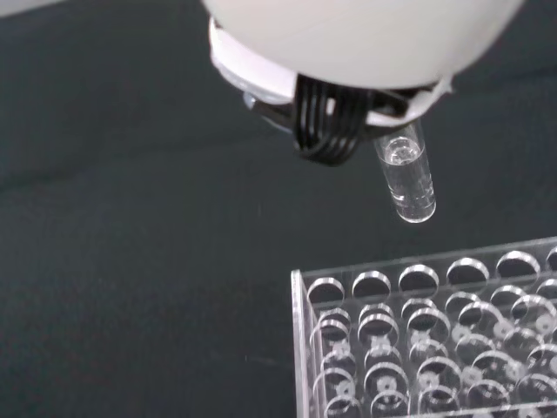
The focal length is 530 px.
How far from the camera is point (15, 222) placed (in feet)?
1.516

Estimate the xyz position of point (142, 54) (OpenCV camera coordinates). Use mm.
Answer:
(-151, -170, 583)

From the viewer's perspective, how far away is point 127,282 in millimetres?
397

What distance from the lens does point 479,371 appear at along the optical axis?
0.995 ft

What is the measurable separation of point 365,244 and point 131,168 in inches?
8.86

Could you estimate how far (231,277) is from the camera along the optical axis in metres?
0.381

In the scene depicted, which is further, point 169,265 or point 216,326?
point 169,265

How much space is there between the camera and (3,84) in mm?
603

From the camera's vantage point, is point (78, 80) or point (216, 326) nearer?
point (216, 326)

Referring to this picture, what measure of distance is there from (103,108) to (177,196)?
0.531 feet

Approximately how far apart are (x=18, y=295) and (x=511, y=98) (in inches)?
16.41

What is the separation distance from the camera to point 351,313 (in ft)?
1.121

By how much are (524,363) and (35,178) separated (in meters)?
0.425

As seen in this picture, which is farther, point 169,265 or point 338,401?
point 169,265

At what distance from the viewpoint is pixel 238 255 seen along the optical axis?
39.1 centimetres

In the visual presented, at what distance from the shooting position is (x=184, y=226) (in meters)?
0.419

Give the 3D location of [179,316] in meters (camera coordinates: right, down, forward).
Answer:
(-0.070, 0.074, 0.370)
